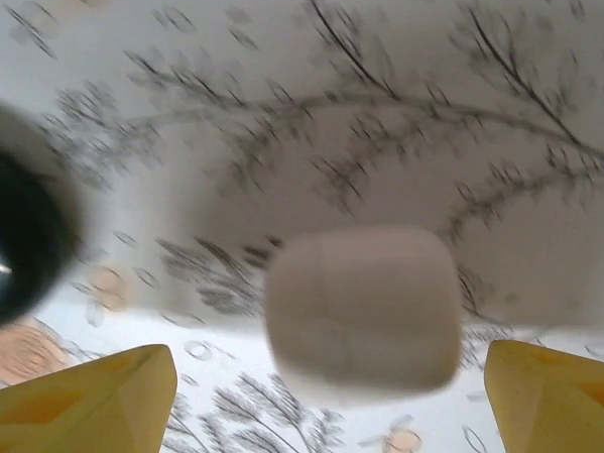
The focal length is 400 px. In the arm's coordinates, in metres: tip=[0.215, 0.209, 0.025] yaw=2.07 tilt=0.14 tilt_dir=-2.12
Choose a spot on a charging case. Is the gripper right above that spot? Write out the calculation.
Charging case: pixel (362, 306)
Spot straight below the gripper: (330, 360)
Error right in the picture ≈ 0.007 m
Error up in the picture ≈ 0.018 m
Picture right, in the arm's axes = (cos(yaw), sin(yaw)) = (cos(2.07), sin(2.07)) = (-0.479, 0.878)
Picture up, in the arm's axes = (-sin(yaw), cos(yaw)) = (-0.878, -0.479)
Move = error right × picture right + error up × picture up = 0.007 × (-0.479, 0.878) + 0.018 × (-0.878, -0.479) = (-0.019, -0.002) m
Target = tip + move = (0.215, 0.209) + (-0.019, -0.002) = (0.196, 0.207) m
Distance to move = √((-0.019)² + (-0.002)²) = 0.019 m
Lined up (within 0.02 m)? 0.019 < 0.02, so yes
